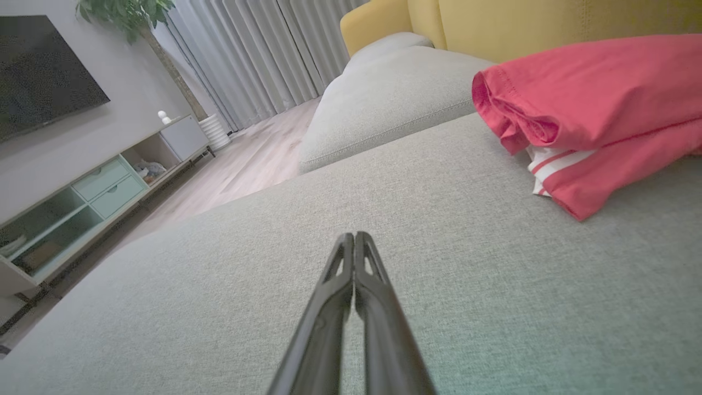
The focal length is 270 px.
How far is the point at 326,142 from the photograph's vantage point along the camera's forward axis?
623 millimetres

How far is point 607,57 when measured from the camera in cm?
18.7

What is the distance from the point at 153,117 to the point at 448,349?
3396 millimetres

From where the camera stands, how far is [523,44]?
57.3 centimetres

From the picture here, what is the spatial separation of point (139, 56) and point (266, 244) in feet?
11.694

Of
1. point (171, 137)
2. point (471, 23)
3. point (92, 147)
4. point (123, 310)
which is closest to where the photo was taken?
point (123, 310)

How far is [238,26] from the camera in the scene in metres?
3.084

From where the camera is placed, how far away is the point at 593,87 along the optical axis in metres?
0.177

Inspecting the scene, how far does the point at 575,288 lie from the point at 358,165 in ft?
0.896

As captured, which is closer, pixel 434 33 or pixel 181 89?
pixel 434 33

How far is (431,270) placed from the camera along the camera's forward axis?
181 mm

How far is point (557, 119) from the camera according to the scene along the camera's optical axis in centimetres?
16.3

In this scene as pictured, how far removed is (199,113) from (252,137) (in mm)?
710

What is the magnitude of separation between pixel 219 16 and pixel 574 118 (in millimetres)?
4017

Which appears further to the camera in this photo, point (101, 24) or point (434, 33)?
point (101, 24)

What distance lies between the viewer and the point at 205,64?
10.949ft

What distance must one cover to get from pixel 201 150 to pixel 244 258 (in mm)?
2930

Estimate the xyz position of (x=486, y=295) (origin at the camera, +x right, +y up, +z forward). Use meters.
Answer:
(0.078, -0.044, 0.155)

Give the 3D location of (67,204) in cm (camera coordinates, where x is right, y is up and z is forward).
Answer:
(-181.0, 9.6, 164.2)

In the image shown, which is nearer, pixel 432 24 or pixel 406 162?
pixel 406 162

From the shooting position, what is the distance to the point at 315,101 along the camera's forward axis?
129.14 inches

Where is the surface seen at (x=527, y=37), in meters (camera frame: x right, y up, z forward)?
(0.368, 0.383, 0.549)

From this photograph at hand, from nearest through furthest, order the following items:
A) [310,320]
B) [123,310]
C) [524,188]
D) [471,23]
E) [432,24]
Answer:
[310,320]
[524,188]
[123,310]
[471,23]
[432,24]
